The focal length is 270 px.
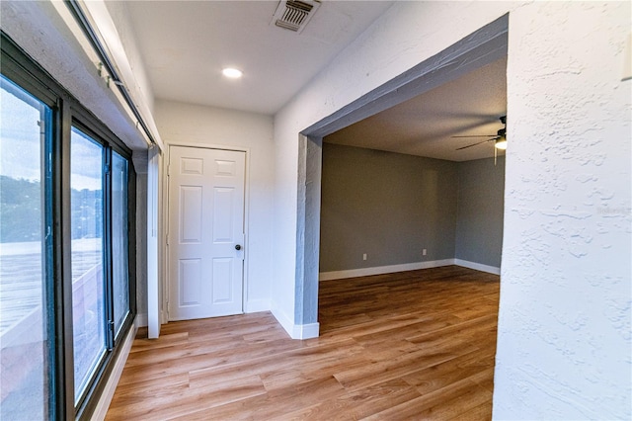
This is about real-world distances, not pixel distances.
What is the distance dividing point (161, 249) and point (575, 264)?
10.7 ft

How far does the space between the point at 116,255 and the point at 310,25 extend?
243cm

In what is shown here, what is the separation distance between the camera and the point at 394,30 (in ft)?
4.68

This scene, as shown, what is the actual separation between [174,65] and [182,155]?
110cm

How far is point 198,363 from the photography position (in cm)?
230

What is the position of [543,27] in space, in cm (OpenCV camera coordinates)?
(70, -56, 83)

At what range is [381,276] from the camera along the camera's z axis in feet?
17.4

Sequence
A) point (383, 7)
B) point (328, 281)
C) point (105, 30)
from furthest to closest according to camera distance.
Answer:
point (328, 281) → point (383, 7) → point (105, 30)

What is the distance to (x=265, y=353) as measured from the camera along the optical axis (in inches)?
98.0

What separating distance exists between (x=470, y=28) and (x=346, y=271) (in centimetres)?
450

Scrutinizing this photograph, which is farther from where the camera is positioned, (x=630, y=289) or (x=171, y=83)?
(x=171, y=83)

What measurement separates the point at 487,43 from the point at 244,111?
8.86 ft

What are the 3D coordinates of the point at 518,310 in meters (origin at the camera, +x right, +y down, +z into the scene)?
(0.66, 0.32, 0.87)

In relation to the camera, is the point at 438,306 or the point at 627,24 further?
the point at 438,306

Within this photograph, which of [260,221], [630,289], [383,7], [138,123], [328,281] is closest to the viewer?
[630,289]

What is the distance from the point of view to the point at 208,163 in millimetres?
3152

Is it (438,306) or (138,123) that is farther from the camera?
(438,306)

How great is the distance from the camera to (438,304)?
3828 mm

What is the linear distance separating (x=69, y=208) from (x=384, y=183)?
16.2 feet

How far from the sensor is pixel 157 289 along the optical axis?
8.82ft

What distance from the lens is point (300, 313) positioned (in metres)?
2.76

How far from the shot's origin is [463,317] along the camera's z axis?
340 centimetres

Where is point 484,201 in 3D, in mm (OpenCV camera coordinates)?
(3655, -204, 5852)
